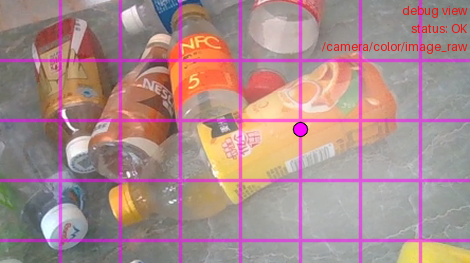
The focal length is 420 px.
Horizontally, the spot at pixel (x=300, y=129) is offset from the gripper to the right.
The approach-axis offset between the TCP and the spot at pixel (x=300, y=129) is 0.163 meters.
